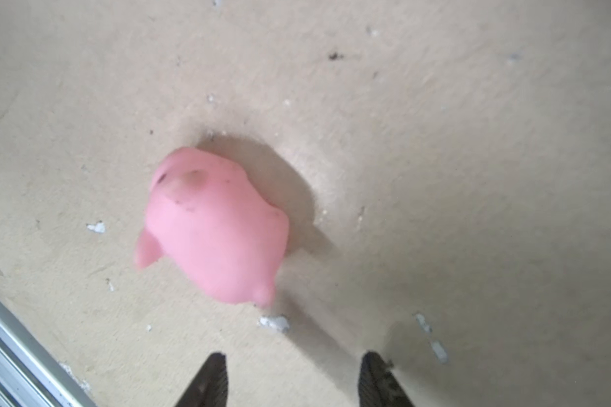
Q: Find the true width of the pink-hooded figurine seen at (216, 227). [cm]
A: 3.9
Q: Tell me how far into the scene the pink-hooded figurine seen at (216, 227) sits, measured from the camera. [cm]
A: 8.6
